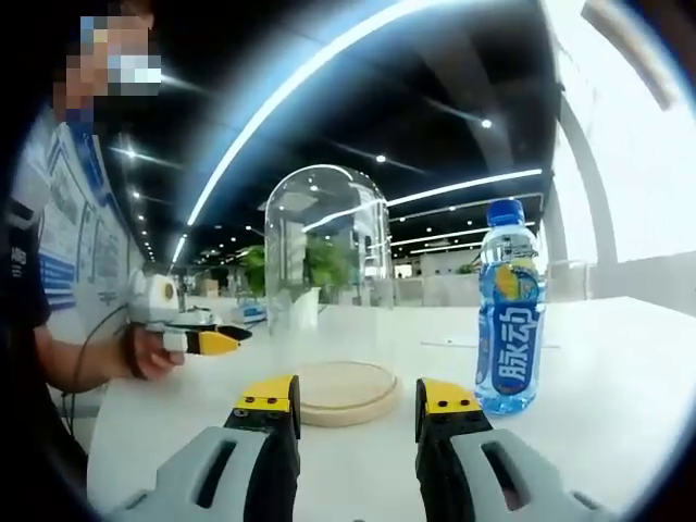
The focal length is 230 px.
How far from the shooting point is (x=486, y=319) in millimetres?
184

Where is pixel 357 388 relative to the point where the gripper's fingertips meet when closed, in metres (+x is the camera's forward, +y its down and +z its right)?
(0.109, 0.083, -0.011)

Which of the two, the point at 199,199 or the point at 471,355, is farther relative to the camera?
the point at 199,199

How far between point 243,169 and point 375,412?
12.541 ft

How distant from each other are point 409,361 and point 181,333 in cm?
33.7

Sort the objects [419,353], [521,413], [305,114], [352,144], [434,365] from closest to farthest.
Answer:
[521,413] → [434,365] → [419,353] → [305,114] → [352,144]

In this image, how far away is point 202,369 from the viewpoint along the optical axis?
29.1 centimetres

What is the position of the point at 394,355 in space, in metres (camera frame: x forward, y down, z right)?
(0.402, 0.162, 0.069)

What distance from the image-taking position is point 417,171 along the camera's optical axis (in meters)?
3.44

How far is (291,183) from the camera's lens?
0.24 m

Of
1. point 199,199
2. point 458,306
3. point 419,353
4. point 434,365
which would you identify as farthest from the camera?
point 199,199

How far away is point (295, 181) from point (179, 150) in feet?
11.47

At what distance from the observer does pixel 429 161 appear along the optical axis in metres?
3.17

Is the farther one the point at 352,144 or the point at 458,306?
the point at 352,144

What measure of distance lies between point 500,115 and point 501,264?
3.19 meters

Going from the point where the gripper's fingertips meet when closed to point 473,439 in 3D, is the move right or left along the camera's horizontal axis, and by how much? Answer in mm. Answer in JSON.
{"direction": "right", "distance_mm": 25}

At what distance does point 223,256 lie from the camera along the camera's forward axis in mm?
4703

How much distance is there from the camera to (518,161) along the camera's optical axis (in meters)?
2.80

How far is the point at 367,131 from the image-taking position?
2.61m

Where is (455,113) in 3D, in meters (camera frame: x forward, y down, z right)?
(2.177, -1.904, 1.209)

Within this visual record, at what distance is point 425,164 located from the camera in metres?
3.25

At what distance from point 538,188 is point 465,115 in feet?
8.82

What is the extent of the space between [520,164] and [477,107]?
1575 millimetres

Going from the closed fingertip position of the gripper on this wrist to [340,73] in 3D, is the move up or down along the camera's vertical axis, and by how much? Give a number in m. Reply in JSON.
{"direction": "up", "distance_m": 2.027}

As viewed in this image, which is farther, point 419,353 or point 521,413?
point 419,353

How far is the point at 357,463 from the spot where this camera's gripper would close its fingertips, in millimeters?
89

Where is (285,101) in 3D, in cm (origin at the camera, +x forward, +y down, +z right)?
(200.8, -188.1, -81.0)
